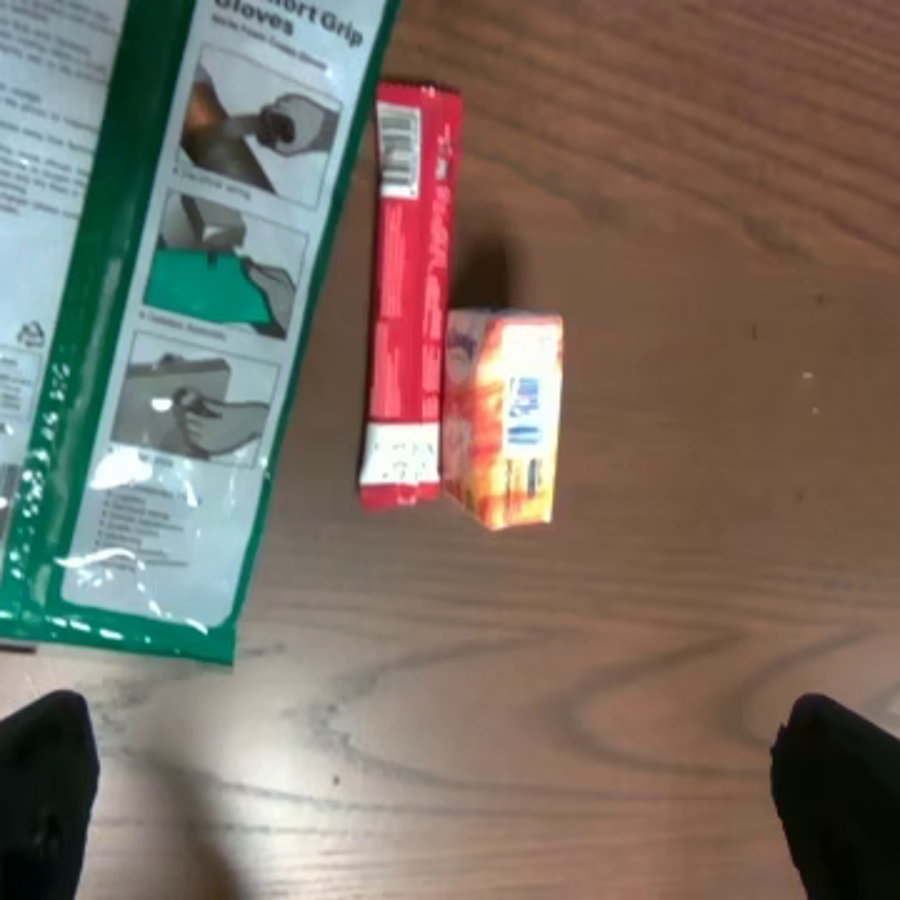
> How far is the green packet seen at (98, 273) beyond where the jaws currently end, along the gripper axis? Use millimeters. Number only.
191
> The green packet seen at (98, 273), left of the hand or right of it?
left
